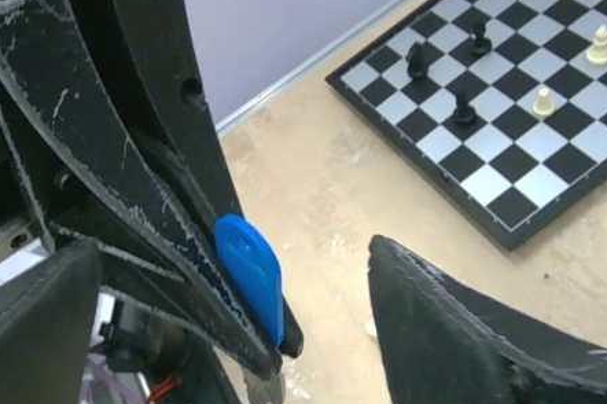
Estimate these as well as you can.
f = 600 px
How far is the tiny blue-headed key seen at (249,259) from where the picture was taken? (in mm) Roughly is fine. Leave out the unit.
151
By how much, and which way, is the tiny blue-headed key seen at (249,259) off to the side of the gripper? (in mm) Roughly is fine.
5 right
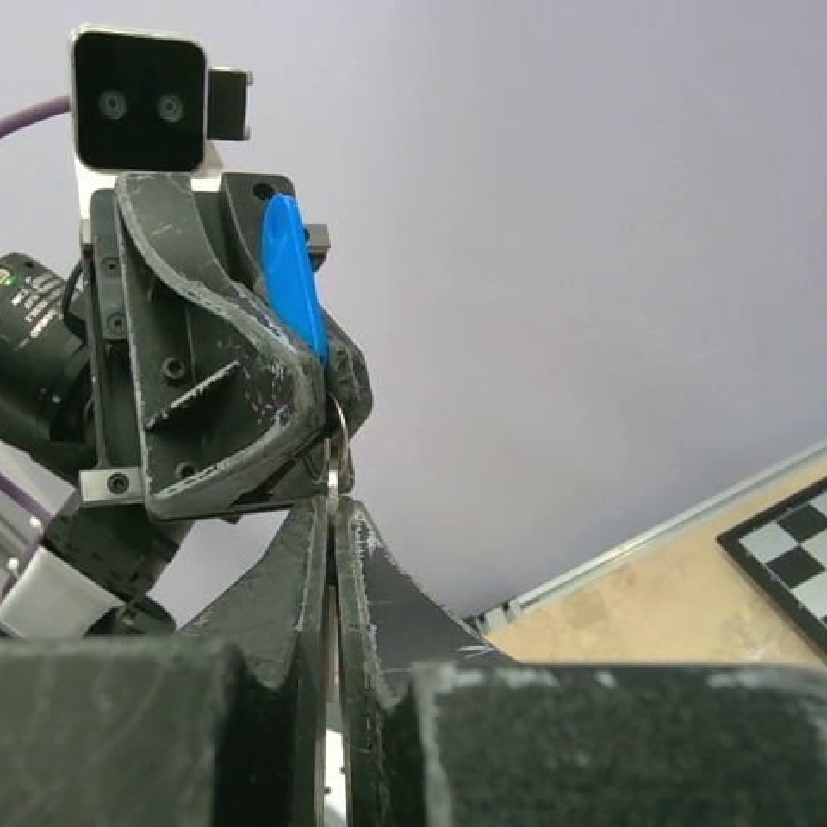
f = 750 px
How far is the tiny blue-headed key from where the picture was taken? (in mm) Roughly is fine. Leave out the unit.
161
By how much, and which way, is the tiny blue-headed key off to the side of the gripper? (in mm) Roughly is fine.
10 left
